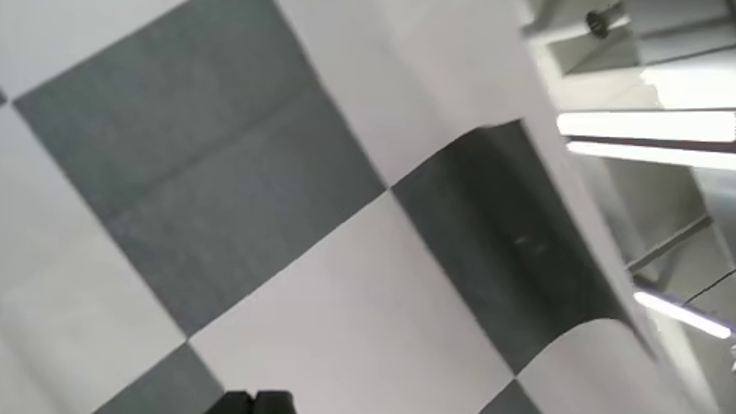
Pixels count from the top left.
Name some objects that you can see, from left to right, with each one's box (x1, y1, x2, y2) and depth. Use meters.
fluorescent ceiling light: [557, 111, 736, 142], 2.452 m
fluorescent ceiling light: [634, 292, 731, 339], 3.269 m

